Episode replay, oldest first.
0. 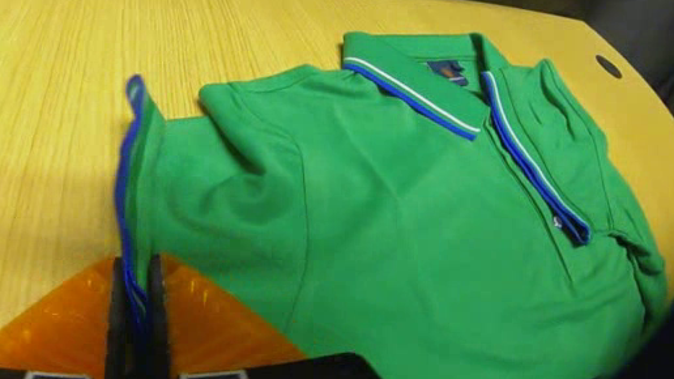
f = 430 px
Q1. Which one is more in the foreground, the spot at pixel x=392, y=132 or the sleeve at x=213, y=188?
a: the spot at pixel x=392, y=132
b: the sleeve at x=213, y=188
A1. b

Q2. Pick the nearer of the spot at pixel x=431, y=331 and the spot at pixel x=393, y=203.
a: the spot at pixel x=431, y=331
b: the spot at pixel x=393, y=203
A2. a

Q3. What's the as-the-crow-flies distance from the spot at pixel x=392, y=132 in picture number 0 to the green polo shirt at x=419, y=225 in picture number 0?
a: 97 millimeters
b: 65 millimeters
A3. b

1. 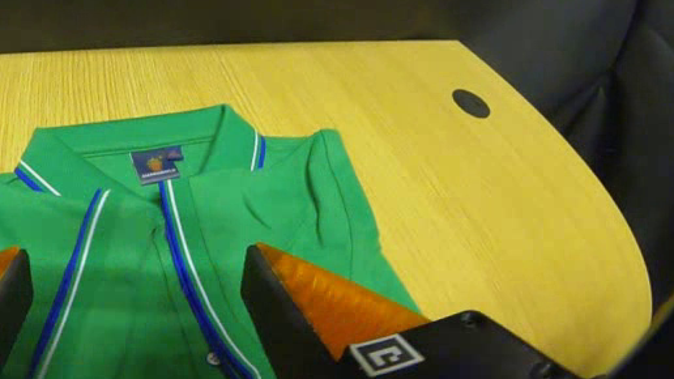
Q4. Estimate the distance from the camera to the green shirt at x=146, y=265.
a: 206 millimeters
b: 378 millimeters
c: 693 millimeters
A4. a

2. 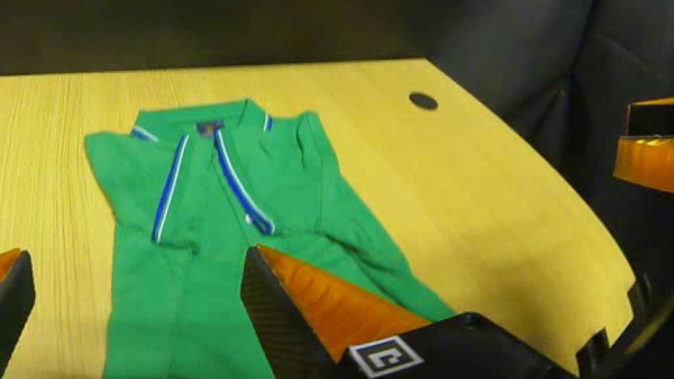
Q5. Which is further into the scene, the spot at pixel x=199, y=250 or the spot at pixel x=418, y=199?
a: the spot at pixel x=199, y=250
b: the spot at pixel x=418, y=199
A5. b

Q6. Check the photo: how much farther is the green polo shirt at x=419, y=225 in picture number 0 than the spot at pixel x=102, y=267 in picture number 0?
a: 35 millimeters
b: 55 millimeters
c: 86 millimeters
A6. c

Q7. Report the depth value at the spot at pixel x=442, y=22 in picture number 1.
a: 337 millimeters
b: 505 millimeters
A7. b

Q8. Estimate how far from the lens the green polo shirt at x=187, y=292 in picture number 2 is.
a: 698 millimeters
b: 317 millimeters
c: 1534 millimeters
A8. b

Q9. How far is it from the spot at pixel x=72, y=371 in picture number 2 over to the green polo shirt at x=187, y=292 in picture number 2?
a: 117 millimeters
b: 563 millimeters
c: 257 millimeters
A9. a

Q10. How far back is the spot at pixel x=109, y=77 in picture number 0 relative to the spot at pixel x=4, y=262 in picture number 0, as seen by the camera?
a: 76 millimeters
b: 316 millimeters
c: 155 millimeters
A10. a

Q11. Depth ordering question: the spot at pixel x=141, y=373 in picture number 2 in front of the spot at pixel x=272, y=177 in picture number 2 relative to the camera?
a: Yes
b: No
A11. a

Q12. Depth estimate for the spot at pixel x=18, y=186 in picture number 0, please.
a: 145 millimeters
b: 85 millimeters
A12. a

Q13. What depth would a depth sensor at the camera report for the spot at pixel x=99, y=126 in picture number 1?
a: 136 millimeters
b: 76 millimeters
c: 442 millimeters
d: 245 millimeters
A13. d

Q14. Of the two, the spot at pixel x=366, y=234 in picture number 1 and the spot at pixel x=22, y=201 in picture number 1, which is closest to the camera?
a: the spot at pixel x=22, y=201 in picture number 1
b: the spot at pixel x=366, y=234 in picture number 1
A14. a

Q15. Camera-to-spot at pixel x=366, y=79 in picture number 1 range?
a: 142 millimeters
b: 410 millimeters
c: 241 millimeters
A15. b

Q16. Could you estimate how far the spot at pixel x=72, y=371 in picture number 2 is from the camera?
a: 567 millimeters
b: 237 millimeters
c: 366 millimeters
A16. b

